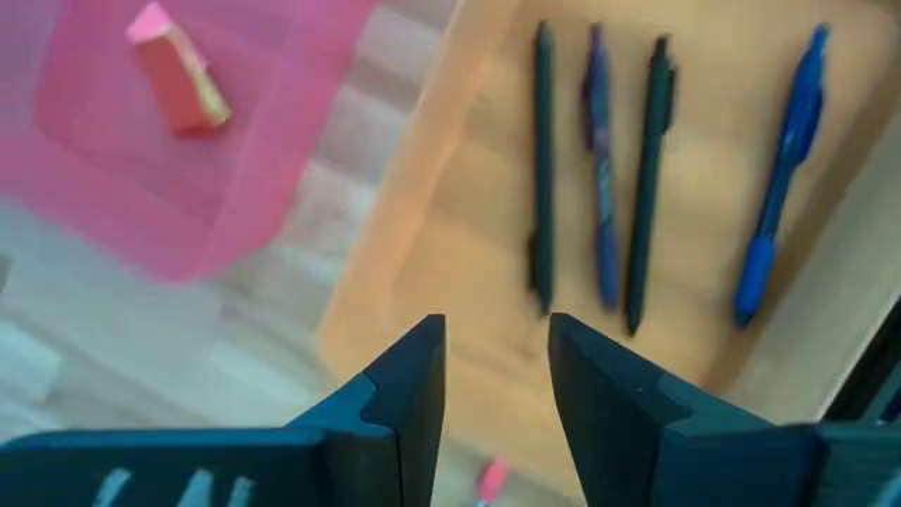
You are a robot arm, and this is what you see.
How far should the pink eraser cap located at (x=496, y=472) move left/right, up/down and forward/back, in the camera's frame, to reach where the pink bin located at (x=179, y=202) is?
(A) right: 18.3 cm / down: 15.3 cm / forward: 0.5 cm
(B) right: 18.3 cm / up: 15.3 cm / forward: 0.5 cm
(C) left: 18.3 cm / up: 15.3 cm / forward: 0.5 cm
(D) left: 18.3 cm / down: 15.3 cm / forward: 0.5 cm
C

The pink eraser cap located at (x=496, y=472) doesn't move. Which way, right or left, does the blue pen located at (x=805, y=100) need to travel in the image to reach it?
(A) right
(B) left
B

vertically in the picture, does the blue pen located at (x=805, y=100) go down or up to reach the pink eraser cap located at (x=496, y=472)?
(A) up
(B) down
B

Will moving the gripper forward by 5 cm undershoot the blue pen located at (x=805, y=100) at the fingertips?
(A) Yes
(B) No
A

